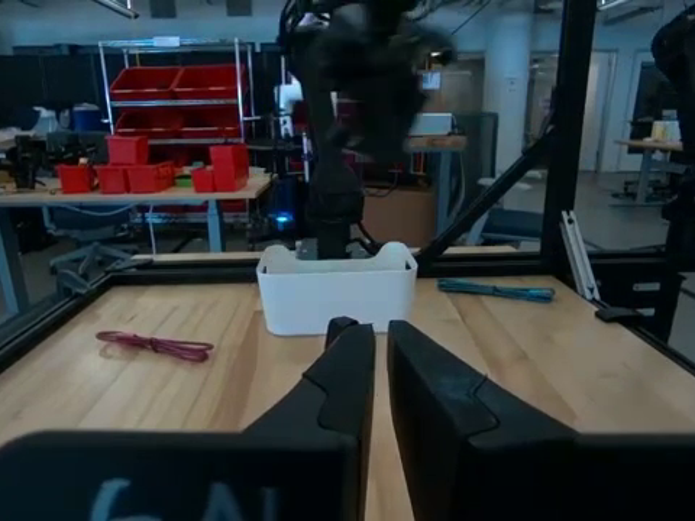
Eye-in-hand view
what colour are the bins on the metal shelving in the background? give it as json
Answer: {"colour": "red"}
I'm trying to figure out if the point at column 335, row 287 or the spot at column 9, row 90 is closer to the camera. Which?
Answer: the point at column 335, row 287
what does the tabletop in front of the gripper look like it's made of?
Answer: light-coloured wood
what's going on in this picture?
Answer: a black gripper is pointed at a wooden table with a white container and a couple of bundled cables on it, in what looks like a workshop or lab.
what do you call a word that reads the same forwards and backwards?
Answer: it's called a palindrome.
